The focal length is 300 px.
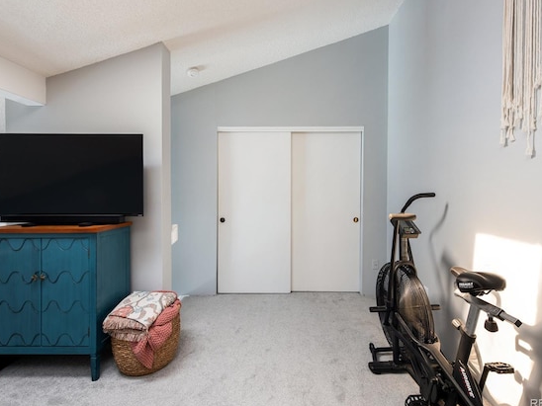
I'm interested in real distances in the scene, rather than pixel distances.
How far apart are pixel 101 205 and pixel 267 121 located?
2009 mm

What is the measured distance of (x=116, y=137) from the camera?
2.19m

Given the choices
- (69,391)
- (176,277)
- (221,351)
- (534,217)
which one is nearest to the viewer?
(534,217)

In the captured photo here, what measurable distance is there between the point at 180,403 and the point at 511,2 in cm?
272

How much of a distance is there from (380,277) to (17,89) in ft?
9.50

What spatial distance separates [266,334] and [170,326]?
864mm

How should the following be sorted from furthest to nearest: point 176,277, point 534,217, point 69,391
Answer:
point 176,277, point 69,391, point 534,217

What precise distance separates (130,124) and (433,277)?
8.63 feet

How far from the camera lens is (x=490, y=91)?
1633 millimetres

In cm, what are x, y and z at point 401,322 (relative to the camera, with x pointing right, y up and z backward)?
(79, -73, -182)

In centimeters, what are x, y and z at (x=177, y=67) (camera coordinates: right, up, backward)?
(-90, 131, -292)

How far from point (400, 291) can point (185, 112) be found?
9.56 feet

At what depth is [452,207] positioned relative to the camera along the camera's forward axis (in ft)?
6.59

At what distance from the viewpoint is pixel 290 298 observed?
342 cm

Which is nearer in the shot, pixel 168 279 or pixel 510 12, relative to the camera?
pixel 510 12

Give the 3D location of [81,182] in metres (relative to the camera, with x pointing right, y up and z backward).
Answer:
(-1.34, 0.15, -2.16)

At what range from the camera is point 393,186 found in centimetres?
323

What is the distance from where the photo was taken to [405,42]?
113 inches

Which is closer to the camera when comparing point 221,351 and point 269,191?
point 221,351

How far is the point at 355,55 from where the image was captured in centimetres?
343

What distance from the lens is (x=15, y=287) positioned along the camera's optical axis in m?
1.94

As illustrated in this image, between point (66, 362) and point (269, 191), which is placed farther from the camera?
point (269, 191)

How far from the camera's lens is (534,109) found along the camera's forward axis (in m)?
1.32
